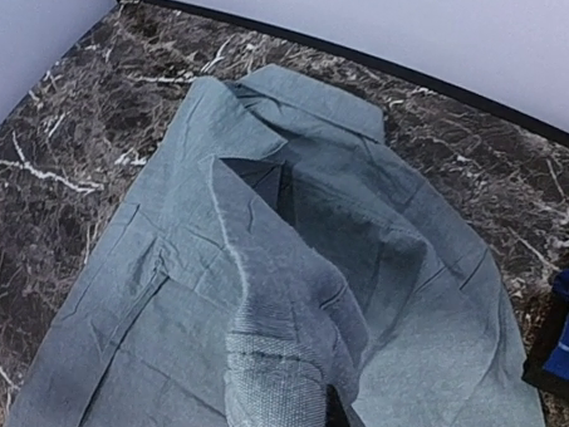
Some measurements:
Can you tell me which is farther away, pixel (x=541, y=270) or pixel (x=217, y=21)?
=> pixel (x=217, y=21)
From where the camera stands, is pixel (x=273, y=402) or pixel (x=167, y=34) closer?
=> pixel (x=273, y=402)
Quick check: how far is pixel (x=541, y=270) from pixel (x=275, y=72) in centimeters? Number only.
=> 32.9
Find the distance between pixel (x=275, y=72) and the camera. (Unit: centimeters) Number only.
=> 44.2
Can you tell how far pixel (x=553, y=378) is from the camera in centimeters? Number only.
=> 26.2
